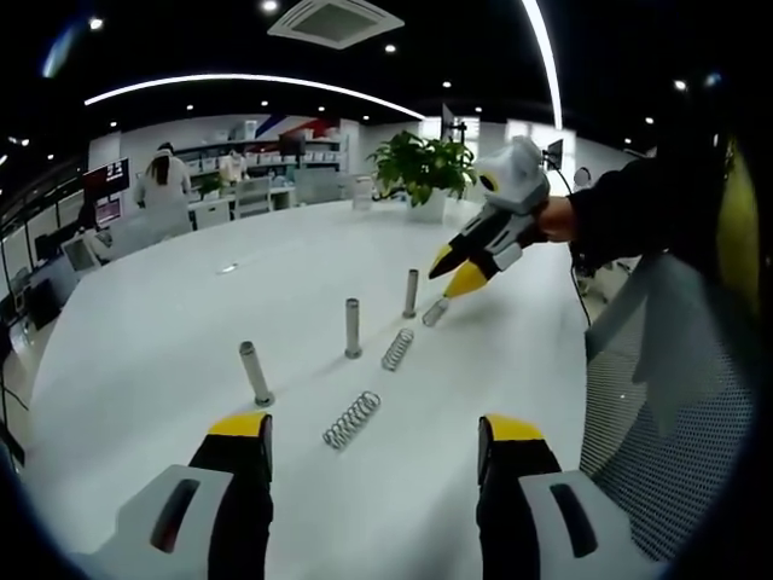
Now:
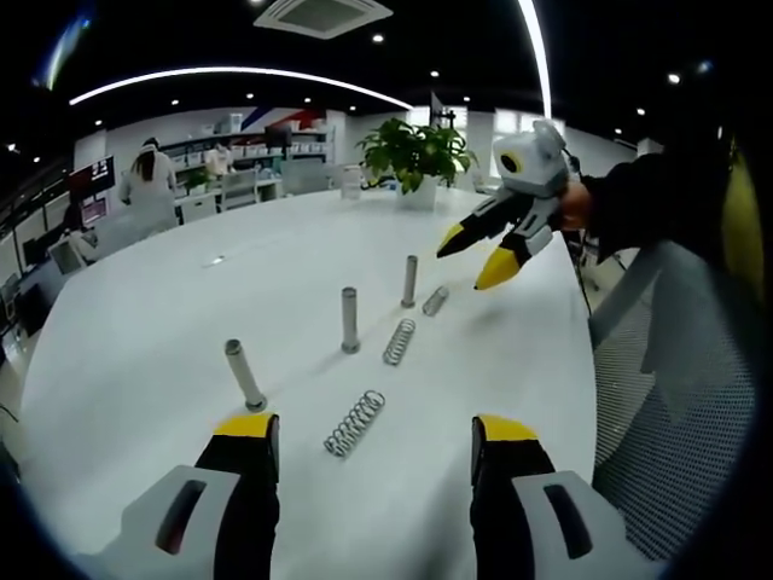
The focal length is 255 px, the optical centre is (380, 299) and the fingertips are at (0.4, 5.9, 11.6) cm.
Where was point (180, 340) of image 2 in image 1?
[193, 341]
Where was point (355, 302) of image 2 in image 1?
[358, 312]
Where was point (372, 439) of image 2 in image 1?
[368, 436]
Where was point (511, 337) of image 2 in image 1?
[506, 347]
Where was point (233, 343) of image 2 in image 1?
[247, 345]
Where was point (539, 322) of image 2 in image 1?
[533, 333]
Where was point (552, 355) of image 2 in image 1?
[543, 365]
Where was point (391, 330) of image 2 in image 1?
[391, 338]
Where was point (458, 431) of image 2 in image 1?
[456, 438]
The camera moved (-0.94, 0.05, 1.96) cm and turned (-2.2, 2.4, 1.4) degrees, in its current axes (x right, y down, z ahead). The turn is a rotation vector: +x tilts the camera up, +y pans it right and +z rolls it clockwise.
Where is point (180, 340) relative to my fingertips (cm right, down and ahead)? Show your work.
Same point in image 1: (193, 341)
Lens distortion: too large to triangulate
Estimated depth ≈ 21.3 cm
Right of the camera ≈ -21.9 cm
Down from the camera ≈ 4.4 cm
From the fingertips = (right, down, depth) − fingertips = (-21.9, 4.4, 21.3) − (0.4, 5.9, 11.6) = (-22.3, -1.5, 9.7) cm
Between the fingers? no
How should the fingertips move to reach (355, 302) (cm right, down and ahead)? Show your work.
Same point in image 1: (358, 312)
Lens distortion: small
With the camera's turn undone = (358, 312) rotated by (2.2, -2.4, -1.4) degrees = (347, 303)
Parallax in x = 347 − 355 = -8 px, too small to triangulate
Estimated depth ≈ 20.0 cm
Right of the camera = (x − centre x) × depth / focal length = (355 − 380) × 20.0 / 255 = -2.0 cm
Down from the camera = (y − centre y) × depth / focal length = (302 − 299) × 20.0 / 255 = 0.2 cm
From the fingertips = (right, down, depth) − fingertips = (-2.0, 0.2, 20.0) − (0.4, 5.9, 11.6) = (-2.4, -5.7, 8.4) cm
Between the fingers? no
